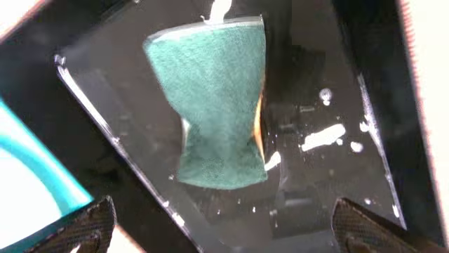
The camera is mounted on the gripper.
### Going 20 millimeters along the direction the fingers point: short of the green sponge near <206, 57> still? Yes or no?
yes

